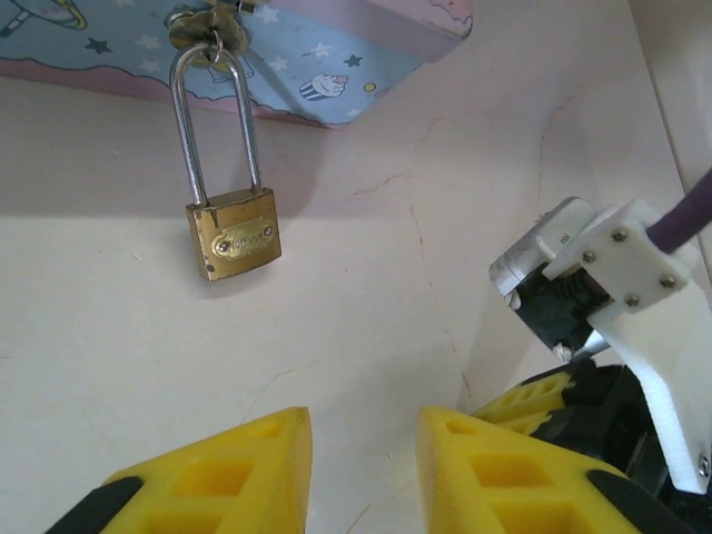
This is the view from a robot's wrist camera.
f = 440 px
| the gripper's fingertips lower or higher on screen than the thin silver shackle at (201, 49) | lower |
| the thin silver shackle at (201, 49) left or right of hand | left |
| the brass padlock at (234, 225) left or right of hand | left |
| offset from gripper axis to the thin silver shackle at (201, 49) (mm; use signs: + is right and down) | (-48, -72) |
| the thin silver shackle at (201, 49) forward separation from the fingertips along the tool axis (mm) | 72 |
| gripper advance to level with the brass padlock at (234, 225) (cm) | 7 |
